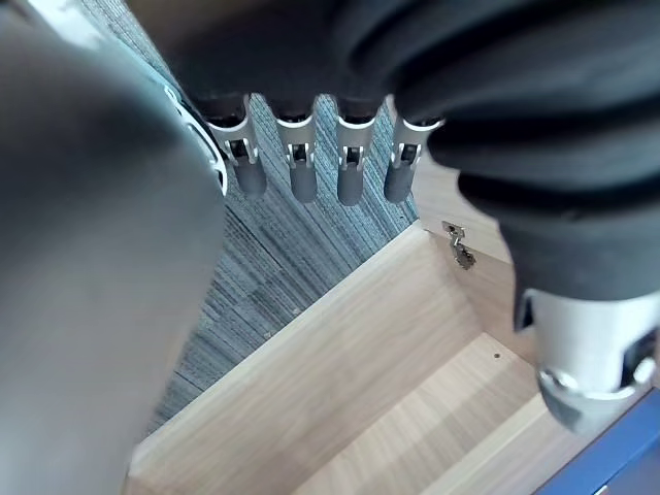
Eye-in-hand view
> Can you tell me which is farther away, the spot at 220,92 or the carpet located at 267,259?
The carpet located at 267,259
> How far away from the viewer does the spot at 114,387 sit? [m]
Roughly 0.117 metres
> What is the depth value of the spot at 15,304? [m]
Roughly 0.086 metres
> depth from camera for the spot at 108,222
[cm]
Roughly 11.5 centimetres
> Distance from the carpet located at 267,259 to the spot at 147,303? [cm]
Roughly 52.5 centimetres
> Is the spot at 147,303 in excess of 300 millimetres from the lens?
No
